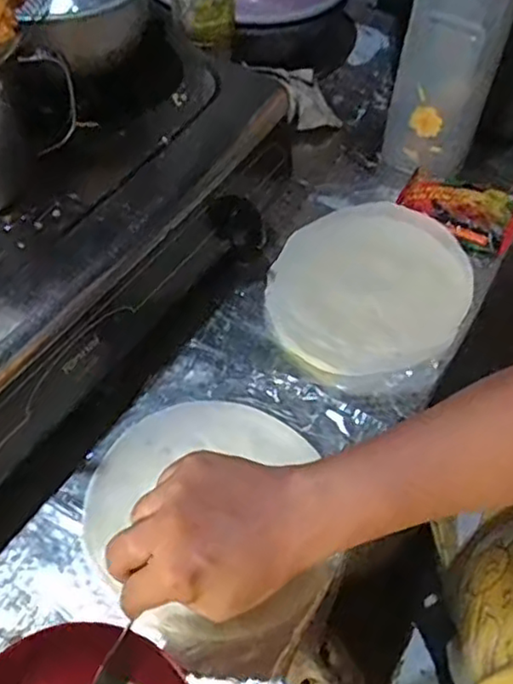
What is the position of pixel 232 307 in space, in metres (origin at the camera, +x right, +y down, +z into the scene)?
(-0.025, -0.037, 0.697)

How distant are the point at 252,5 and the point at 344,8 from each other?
0.165m

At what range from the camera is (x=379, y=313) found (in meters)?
0.713

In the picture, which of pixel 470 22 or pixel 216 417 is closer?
pixel 216 417

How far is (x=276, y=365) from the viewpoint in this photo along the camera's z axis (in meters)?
0.650

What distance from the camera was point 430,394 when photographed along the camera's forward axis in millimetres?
645

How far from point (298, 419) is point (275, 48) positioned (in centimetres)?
58.1

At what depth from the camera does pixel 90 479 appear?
57.2 centimetres

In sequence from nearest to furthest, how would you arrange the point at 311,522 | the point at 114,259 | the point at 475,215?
the point at 311,522 → the point at 114,259 → the point at 475,215

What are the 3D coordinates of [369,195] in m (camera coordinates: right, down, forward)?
(0.144, -0.186, 0.834)

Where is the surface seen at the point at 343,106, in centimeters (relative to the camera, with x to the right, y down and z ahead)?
(12.8, -34.8, 97.0)

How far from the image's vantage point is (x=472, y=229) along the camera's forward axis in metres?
0.763

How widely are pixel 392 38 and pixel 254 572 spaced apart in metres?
0.990

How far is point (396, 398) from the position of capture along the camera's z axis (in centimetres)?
64.2

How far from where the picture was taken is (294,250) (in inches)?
29.61

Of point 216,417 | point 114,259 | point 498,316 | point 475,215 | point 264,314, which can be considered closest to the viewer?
point 114,259

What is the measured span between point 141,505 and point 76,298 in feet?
0.611

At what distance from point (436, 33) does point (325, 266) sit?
29.2cm

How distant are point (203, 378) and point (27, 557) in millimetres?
225

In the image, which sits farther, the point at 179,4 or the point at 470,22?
the point at 179,4

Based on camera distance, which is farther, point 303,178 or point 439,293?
point 303,178

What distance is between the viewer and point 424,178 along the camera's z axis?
2.683 ft

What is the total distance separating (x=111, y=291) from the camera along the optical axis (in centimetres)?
53.1
